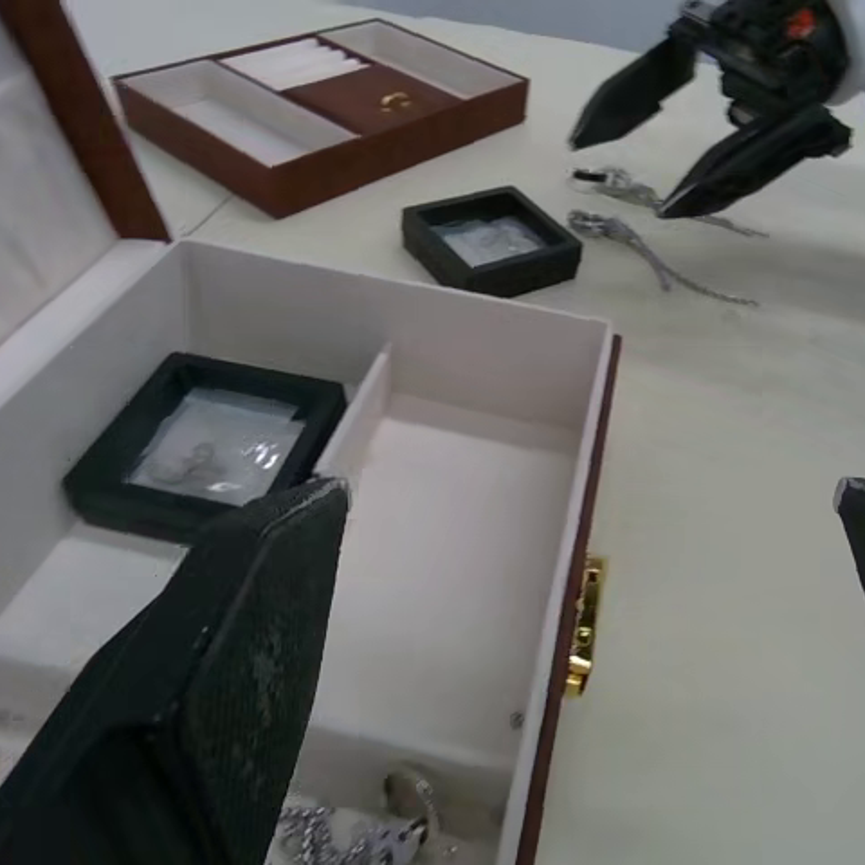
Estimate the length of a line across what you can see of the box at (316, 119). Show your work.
Actual size ≈ 22.5 cm
Edge pixels: (170, 153), (513, 75)
Apparent size = √((513 − 170)² + (153 − 75)²) = 352 px
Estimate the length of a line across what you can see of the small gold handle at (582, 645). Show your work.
Actual size ≈ 3.6 cm
Edge pixels: (575, 695), (596, 558)
Apparent size = √((596 − 575)² + (695 − 558)²) = 139 px
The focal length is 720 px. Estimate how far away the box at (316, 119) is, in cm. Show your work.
Distance = focal length × actual size ÷ apparent size = 720 × 22.5 ÷ 352 = 46.0 cm
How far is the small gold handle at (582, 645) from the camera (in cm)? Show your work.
Distance = focal length × actual size ÷ apparent size = 720 × 3.6 ÷ 139 = 18.6 cm
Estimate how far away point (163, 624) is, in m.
0.063
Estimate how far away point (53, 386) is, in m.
0.212
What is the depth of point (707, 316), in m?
0.351
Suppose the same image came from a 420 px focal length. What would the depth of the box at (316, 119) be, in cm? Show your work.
Distance = focal length × actual size ÷ apparent size = 420 × 22.5 ÷ 352 = 26.8 cm
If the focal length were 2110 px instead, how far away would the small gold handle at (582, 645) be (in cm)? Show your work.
Distance = focal length × actual size ÷ apparent size = 2110 × 3.6 ÷ 139 = 54.6 cm
